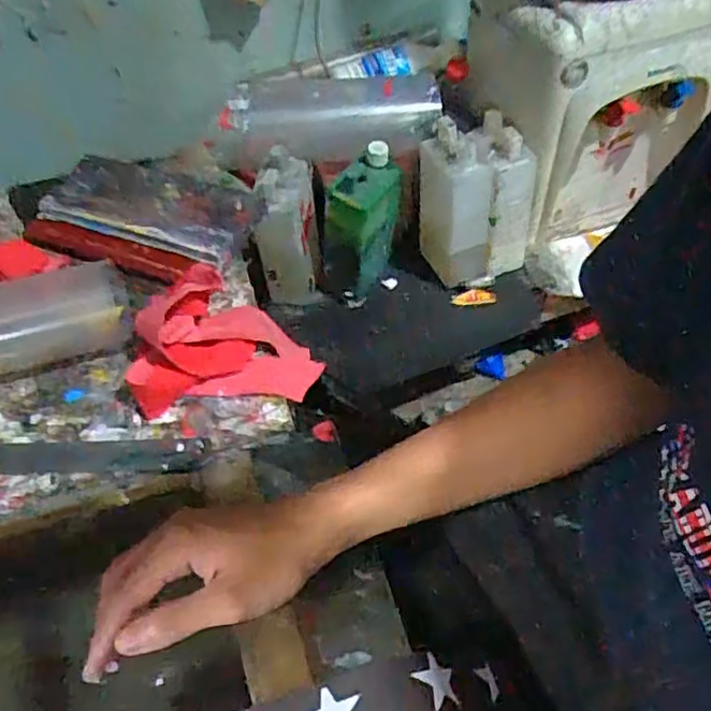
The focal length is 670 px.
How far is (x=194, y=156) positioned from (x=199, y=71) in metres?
0.326

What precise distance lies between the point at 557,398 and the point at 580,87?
0.500 meters

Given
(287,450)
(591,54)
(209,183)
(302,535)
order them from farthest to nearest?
(591,54)
(209,183)
(287,450)
(302,535)

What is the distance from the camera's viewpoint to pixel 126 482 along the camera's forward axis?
474 millimetres

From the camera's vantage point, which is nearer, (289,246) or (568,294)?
(289,246)

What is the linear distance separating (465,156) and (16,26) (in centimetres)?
54.9

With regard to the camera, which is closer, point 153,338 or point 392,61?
point 153,338

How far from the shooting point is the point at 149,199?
2.003 feet

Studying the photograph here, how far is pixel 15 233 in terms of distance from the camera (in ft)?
2.133

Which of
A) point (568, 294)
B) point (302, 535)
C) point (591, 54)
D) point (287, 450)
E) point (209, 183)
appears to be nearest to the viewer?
point (302, 535)

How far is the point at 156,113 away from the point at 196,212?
536 millimetres

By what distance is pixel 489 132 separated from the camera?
2.679ft

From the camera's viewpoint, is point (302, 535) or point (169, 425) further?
point (169, 425)

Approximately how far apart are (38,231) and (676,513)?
1.817ft

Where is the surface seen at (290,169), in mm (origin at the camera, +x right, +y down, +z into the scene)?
(-77, -222, 803)

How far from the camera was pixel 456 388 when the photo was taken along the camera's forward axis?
3.494 ft

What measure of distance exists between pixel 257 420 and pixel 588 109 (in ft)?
1.877

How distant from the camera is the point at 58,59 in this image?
86.1 centimetres

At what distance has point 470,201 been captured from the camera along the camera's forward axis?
84.6 centimetres

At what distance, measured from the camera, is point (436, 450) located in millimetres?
421

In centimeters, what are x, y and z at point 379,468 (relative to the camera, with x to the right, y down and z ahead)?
(1.5, 7.1, 42.0)

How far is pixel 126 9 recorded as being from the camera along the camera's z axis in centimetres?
77.1

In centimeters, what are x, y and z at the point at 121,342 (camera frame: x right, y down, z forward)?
(-18.7, -1.1, 54.0)
